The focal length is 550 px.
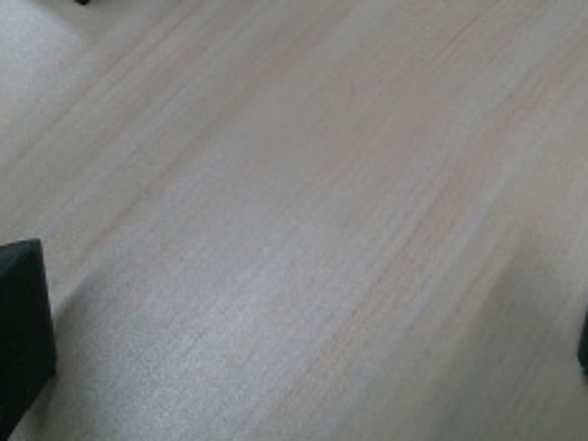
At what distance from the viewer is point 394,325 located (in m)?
0.129

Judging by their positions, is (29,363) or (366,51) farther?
(366,51)

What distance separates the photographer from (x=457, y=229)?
5.56 inches

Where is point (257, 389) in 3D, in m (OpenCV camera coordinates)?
(-0.008, 0.037, 0.121)

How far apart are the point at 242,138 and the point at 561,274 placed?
0.288 ft

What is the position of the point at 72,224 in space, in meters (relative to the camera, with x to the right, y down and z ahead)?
(-0.057, 0.001, 0.137)

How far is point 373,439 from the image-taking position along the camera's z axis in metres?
0.117

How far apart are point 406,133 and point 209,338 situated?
0.077m

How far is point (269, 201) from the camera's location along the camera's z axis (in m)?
0.142

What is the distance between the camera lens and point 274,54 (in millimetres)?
164

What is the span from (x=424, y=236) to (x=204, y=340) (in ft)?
0.197

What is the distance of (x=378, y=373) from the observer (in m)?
0.123

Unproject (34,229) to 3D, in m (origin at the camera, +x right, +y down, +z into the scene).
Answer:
(-0.066, 0.002, 0.136)

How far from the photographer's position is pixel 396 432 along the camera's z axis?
118 mm

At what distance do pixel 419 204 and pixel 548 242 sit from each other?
0.033 m

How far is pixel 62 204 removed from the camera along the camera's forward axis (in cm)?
14.0

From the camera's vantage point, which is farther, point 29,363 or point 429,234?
point 429,234

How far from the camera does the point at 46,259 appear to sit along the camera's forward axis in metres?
0.132

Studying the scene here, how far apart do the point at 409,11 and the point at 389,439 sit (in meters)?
0.127

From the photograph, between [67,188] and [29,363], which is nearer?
[29,363]

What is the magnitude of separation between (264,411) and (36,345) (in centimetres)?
5.1
